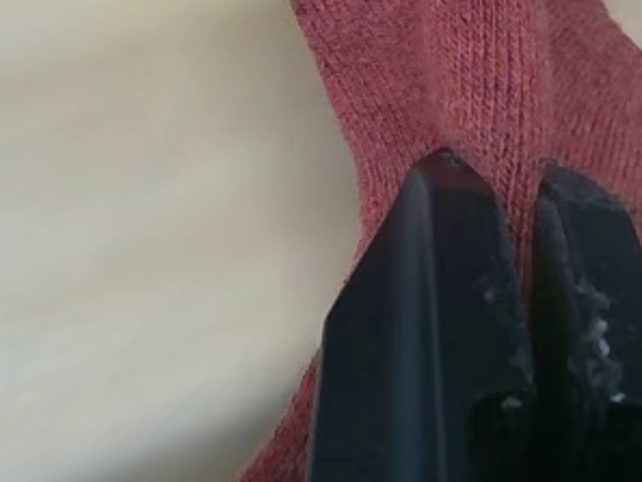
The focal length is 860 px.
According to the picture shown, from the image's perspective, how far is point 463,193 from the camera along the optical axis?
0.255ft

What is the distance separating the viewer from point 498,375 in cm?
6.2

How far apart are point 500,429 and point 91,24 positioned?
14.9 cm

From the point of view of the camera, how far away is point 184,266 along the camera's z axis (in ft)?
0.516

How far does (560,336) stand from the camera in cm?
6.8

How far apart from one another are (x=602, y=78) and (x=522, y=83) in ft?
0.100

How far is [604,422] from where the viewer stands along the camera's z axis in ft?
0.203

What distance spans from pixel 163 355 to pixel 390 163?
0.217 feet

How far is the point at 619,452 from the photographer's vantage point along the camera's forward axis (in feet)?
0.205

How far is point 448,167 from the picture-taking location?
0.084 metres

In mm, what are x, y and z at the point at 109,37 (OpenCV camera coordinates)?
(-45, -43, 182)

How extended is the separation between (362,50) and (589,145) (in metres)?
0.032

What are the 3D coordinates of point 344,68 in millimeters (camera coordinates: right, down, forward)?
(3, -23, 111)

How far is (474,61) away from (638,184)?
34 millimetres

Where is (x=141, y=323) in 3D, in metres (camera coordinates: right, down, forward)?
(-0.030, 0.014, 0.153)

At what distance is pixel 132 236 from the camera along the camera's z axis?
16.1 centimetres

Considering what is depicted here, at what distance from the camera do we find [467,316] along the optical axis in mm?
66
